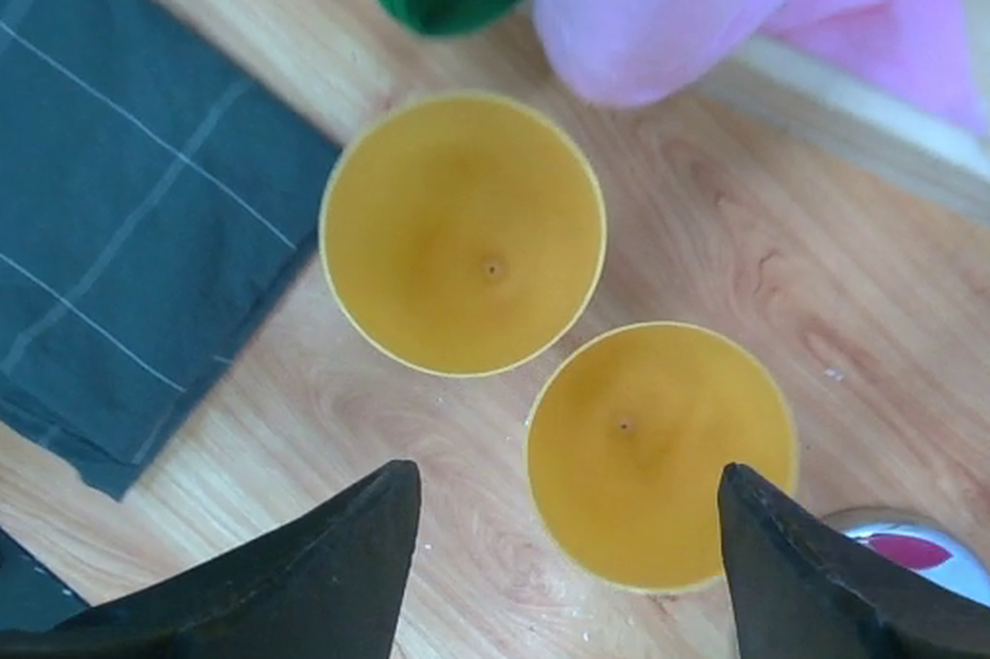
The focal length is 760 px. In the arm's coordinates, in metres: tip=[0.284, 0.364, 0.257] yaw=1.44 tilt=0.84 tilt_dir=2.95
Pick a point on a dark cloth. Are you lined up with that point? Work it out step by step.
Dark cloth: pixel (155, 186)
Spot straight below the gripper: (558, 434)
Gap right in the image ~ -0.187 m
Gap up in the image ~ 0.108 m
Image right, in the arm's axes = (cos(yaw), sin(yaw)) = (cos(1.44), sin(1.44)) = (0.130, 0.991)
Image up, in the arm's axes = (-sin(yaw), cos(yaw)) = (-0.991, 0.130)
Move = gap right * image right + gap up * image up = -0.187 * (0.130, 0.991) + 0.108 * (-0.991, 0.130) = (-0.131, -0.171) m
Goal = tip + move = (0.284, 0.364) + (-0.131, -0.171) = (0.153, 0.193) m
Distance to move = sqrt((-0.131)**2 + (-0.171)**2) = 0.215 m
Lined up (within 0.02 m)? 0.215 >= 0.02, so no
